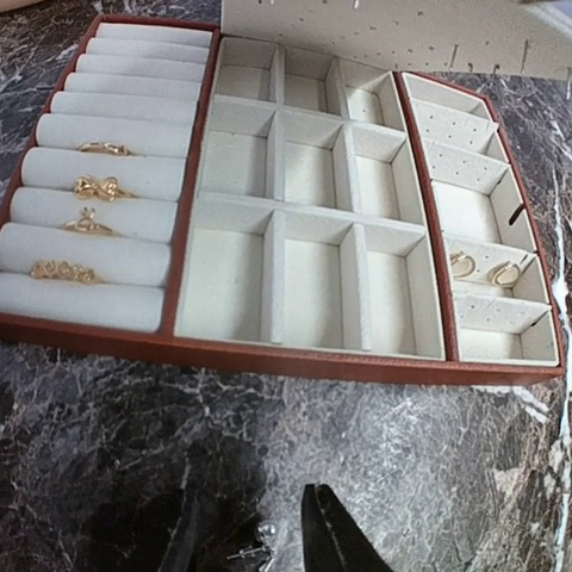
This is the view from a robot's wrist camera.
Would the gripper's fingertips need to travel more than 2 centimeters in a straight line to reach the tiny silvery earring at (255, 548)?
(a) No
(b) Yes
(b)
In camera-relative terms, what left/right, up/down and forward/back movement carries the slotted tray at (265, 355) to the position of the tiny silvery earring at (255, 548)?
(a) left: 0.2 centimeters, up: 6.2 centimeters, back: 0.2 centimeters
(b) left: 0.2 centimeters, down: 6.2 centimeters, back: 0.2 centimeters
(b)
